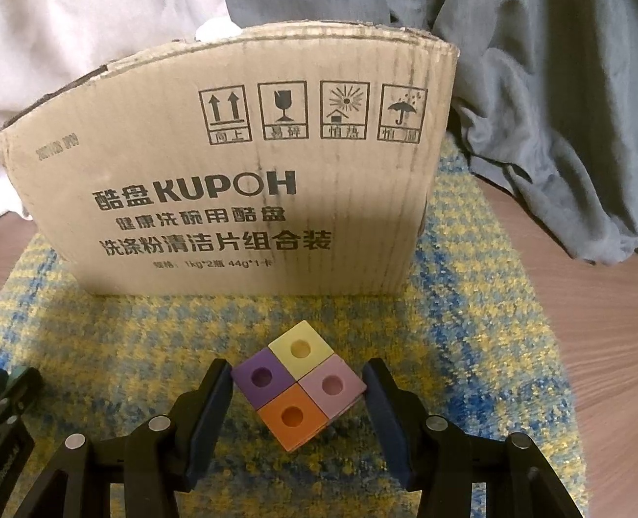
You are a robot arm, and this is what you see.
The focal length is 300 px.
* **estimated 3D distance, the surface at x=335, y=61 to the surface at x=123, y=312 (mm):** 201
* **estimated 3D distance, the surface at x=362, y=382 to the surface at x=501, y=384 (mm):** 105
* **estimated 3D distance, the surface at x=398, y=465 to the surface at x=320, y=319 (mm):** 118
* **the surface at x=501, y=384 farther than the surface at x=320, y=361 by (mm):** 34
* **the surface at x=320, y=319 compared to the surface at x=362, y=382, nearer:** surface at x=362, y=382
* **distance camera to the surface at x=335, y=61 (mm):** 85
